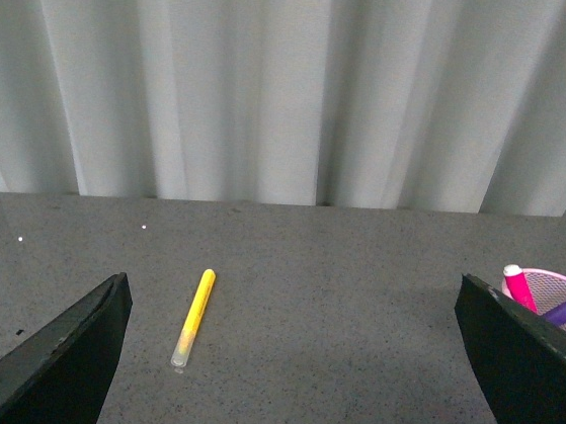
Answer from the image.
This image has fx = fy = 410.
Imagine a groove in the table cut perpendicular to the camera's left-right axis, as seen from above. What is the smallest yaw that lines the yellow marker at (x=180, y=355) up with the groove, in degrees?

3°

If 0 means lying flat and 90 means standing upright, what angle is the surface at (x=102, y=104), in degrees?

86°

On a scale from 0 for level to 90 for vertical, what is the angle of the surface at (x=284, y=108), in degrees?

86°

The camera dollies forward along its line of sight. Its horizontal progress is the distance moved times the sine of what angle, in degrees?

59°

